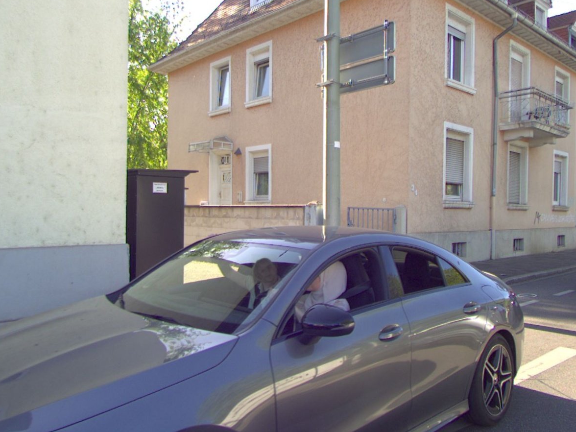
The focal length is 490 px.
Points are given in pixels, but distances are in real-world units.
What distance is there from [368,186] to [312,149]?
7.49 ft

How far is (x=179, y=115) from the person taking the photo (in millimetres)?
19979

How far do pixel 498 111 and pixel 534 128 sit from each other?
133cm

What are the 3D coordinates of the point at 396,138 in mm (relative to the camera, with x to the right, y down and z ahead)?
(2759, -1898, 12673)

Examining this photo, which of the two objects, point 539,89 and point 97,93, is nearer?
point 97,93

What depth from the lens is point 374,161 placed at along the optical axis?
13.1 metres

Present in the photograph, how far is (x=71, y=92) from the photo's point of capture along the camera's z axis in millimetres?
6461

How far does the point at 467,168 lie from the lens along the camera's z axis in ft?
48.7

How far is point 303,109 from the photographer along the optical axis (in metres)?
14.9

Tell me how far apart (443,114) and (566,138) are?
31.3 ft

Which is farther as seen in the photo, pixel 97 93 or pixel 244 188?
pixel 244 188

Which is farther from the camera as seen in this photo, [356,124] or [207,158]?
[207,158]

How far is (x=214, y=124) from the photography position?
18.3 meters

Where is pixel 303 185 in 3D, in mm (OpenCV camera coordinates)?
(441, -891, 14948)

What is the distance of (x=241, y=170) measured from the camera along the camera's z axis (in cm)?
1711

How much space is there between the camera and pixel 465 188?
14833mm

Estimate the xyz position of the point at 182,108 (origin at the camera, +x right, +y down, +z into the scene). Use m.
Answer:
(-4.38, -4.29, 19.79)

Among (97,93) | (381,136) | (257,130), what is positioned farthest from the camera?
(257,130)

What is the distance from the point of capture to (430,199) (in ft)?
43.0

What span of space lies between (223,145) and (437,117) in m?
7.60

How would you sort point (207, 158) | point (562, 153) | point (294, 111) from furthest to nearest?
point (562, 153) → point (207, 158) → point (294, 111)

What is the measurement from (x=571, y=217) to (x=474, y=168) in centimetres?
858

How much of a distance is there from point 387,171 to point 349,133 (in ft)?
5.29
